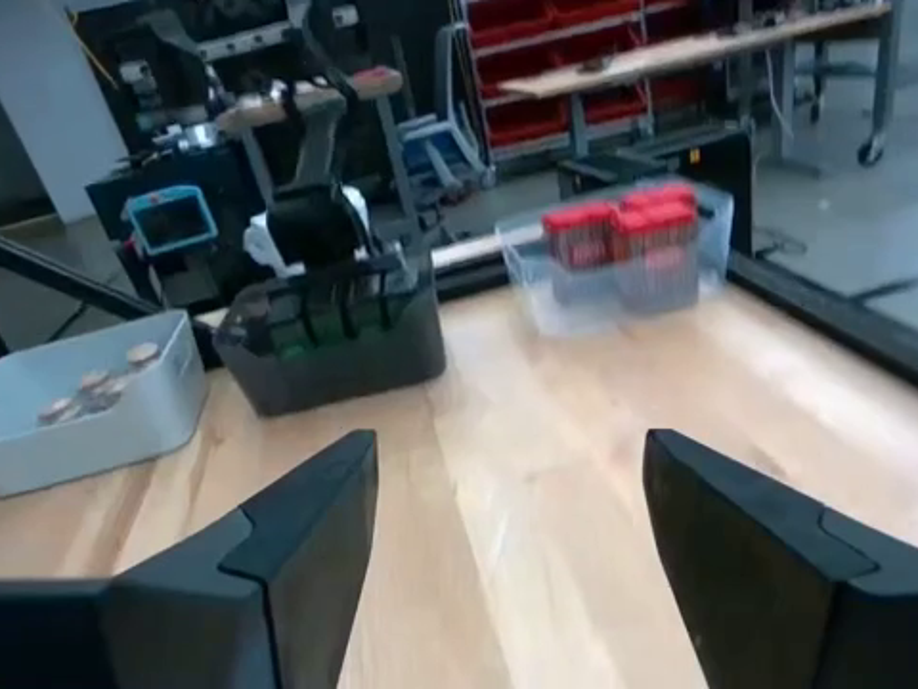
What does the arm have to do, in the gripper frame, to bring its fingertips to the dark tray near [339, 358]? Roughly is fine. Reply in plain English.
In the end effector's own frame, reaching the dark tray near [339, 358] takes a move of 4 inches to the left, 5 inches down and 15 inches forward.
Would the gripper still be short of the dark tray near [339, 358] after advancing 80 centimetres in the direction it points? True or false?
False.
